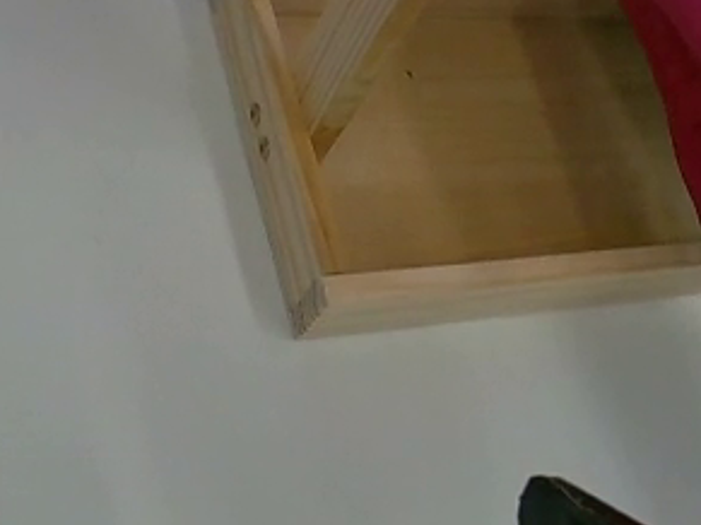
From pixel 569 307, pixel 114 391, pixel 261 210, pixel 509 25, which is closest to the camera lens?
pixel 114 391

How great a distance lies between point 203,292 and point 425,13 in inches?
10.66

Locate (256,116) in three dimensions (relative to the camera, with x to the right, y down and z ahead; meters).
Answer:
(-0.055, -0.082, 0.551)

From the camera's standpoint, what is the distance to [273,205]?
1.763ft

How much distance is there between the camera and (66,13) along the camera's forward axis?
0.568 meters

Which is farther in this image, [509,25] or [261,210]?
[509,25]

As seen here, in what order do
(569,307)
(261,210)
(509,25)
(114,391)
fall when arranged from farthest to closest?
1. (509,25)
2. (569,307)
3. (261,210)
4. (114,391)

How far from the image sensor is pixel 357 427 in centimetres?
51.4

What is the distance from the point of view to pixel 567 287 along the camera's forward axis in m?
0.569

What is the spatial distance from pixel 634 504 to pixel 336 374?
0.196 m

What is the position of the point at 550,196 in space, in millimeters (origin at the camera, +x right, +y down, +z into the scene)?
(128, -41, 641)

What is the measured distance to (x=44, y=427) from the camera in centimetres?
44.8

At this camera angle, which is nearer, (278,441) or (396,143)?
(278,441)

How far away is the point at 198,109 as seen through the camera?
57.2 centimetres

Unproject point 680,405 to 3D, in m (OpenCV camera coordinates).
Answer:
(0.205, 0.091, 0.608)

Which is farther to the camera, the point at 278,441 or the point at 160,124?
the point at 160,124

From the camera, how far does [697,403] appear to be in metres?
0.614

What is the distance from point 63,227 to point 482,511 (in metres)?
0.278

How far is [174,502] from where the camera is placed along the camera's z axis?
17.94 inches

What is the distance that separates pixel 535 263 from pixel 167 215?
0.687 feet

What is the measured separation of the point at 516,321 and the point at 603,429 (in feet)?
0.272

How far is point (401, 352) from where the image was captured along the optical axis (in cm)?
54.7

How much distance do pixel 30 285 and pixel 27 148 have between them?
0.084 metres
